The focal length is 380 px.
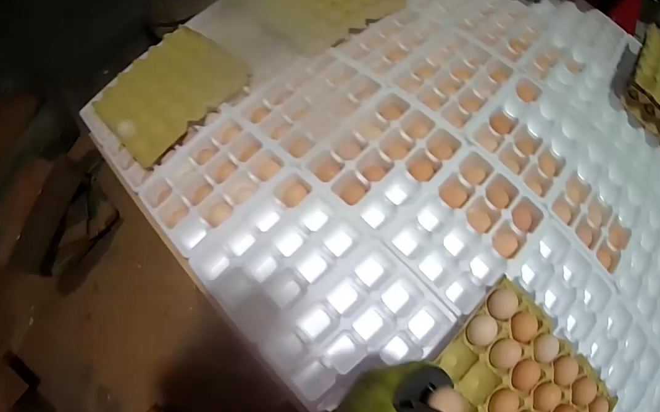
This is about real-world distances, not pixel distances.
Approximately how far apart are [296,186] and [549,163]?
47.0 cm

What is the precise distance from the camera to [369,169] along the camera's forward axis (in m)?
0.648

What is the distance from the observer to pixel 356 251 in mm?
588

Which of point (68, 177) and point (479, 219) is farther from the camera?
point (68, 177)

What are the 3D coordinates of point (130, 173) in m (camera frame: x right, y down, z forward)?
(-0.392, -0.072, 0.678)

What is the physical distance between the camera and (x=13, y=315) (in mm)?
1448

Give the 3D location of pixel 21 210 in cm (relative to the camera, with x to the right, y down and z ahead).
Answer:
(-105.1, -0.7, 99.2)

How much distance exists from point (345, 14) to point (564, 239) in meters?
0.615

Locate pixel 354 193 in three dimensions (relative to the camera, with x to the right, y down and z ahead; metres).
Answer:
(0.039, -0.021, 0.617)

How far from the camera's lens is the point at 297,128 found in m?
0.679

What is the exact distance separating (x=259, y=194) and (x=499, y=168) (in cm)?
41.2

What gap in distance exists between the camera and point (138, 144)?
660 millimetres

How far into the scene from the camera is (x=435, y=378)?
1.227 feet

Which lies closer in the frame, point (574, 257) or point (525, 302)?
point (525, 302)

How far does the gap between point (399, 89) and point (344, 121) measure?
0.418 feet

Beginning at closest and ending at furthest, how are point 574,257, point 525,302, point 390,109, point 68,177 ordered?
point 525,302 < point 574,257 < point 390,109 < point 68,177

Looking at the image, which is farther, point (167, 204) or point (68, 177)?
point (68, 177)

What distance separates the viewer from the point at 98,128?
74.6cm

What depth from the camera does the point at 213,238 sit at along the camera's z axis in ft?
1.993

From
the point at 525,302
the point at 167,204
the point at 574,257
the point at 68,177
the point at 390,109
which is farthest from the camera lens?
the point at 68,177

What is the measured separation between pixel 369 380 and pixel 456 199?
0.341 metres

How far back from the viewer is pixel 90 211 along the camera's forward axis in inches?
54.65

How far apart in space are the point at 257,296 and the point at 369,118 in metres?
0.368
